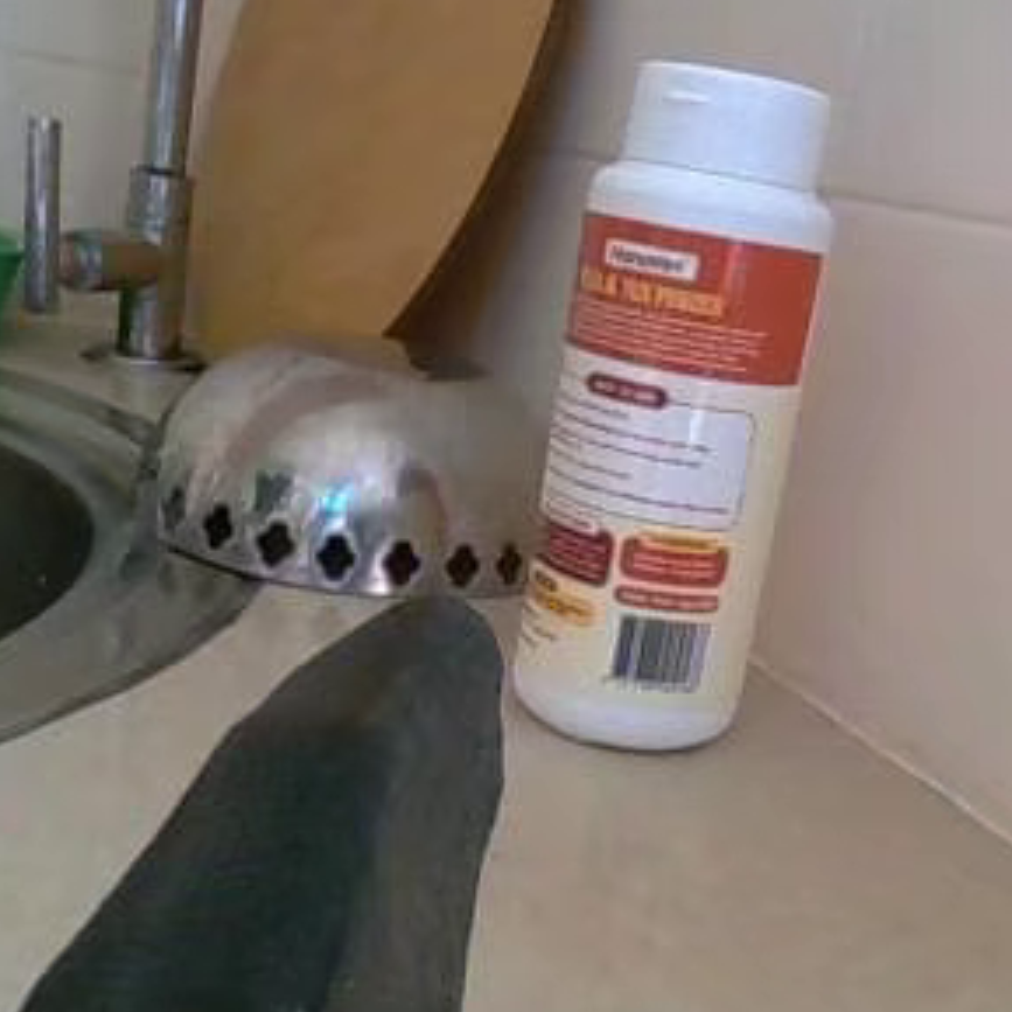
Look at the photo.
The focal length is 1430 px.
The longest side of the orange label is approximately 9 cm.
The camera sees the orange label at a depth of 28 cm.
The real width of the orange label is roughly 5 cm.
